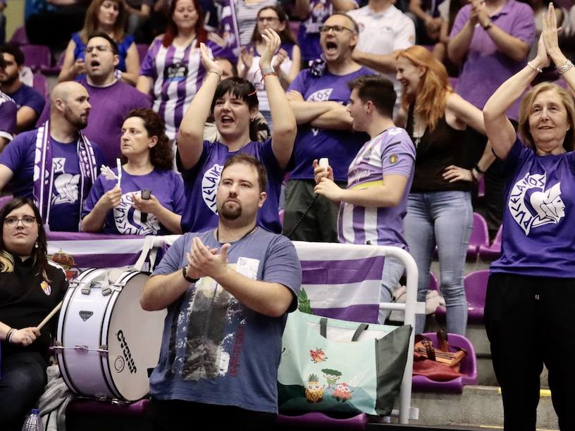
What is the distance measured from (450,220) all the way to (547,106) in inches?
115

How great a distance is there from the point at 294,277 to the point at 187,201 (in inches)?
119

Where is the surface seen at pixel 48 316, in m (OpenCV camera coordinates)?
(-1.09, 0.46, 10.84)

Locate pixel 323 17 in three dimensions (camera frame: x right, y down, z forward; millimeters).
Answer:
(256, -1392, 16816)

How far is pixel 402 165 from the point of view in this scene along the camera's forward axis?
10893mm

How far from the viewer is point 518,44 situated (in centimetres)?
1509

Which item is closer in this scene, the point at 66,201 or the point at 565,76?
the point at 565,76

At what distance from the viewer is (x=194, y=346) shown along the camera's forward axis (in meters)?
8.32

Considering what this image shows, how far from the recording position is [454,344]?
11365 mm

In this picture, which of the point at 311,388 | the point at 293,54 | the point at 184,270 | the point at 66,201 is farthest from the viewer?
the point at 293,54

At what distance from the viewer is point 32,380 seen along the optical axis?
10.6 metres

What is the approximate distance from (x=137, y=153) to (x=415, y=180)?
153 cm

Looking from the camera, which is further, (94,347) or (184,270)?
(94,347)

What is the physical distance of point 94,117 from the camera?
48.2ft

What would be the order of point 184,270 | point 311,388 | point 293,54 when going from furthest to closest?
point 293,54
point 311,388
point 184,270

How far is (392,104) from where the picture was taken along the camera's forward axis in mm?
11421

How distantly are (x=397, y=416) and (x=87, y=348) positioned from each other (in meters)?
1.39

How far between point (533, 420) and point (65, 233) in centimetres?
352

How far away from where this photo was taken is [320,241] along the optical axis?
12348 mm

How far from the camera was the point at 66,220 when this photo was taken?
12899 mm

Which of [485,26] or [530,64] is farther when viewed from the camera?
[485,26]

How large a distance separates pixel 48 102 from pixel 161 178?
12.9 ft

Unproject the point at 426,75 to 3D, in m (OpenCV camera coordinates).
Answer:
(0.71, -0.72, 12.25)
